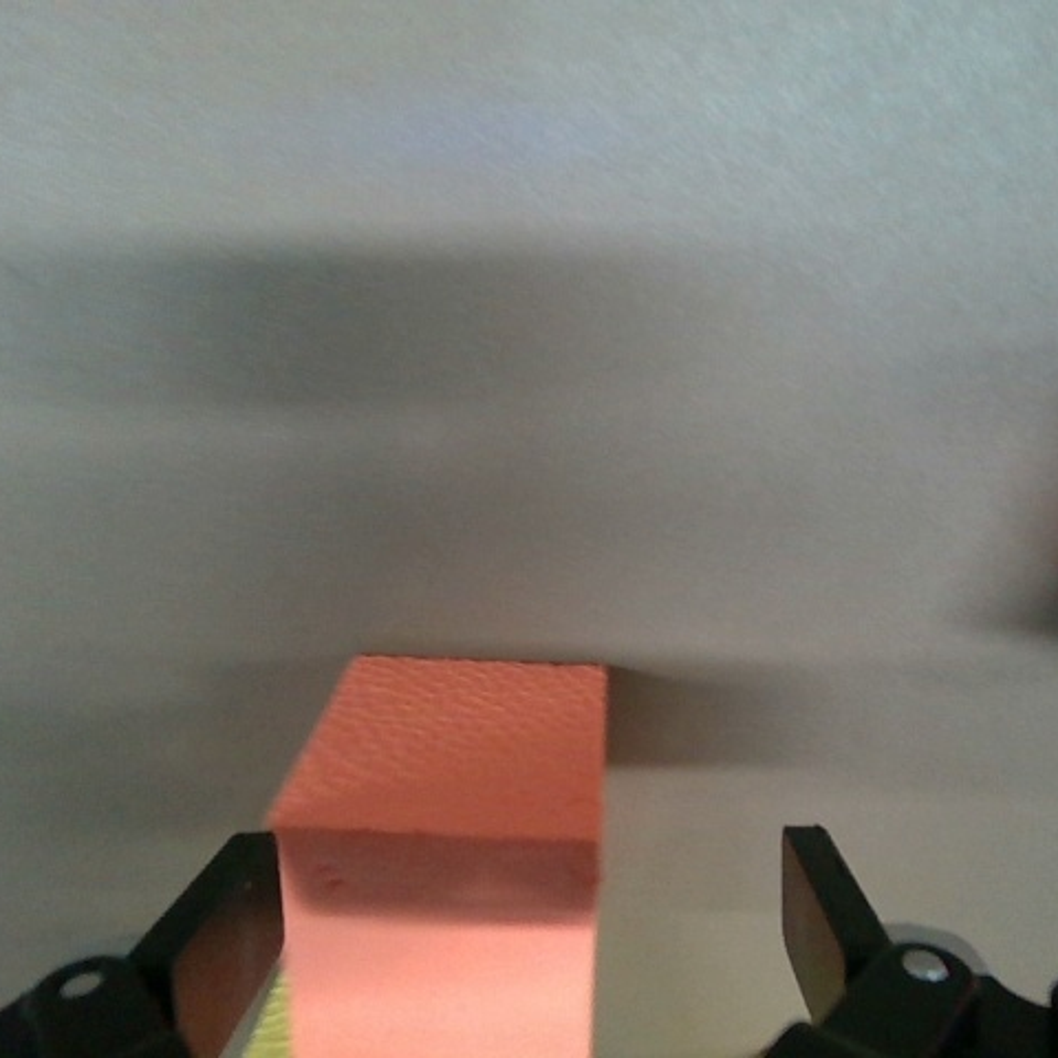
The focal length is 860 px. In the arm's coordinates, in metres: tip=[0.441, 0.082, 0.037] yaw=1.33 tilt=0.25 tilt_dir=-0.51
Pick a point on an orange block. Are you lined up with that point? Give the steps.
Orange block: pixel (439, 805)
Spot straight below the gripper: (532, 842)
Offset right in the picture ≈ -0.016 m
Offset up in the picture ≈ 0.014 m
Picture right, in the arm's axes = (cos(yaw), sin(yaw)) = (cos(1.33), sin(1.33)) = (0.238, 0.971)
Picture up, in the arm's axes = (-sin(yaw), cos(yaw)) = (-0.971, 0.238)
Move = offset right · picture right + offset up · picture up = -0.016 · (0.238, 0.971) + 0.014 · (-0.971, 0.238) = (-0.017, -0.012) m
New position = tip + move = (0.441, 0.082) + (-0.017, -0.012) = (0.424, 0.070) m
Length of the move = √((-0.017)² + (-0.012)²) = 0.021 m
Lined up (within 0.02 m)? 0.021 ≥ 0.02, so no
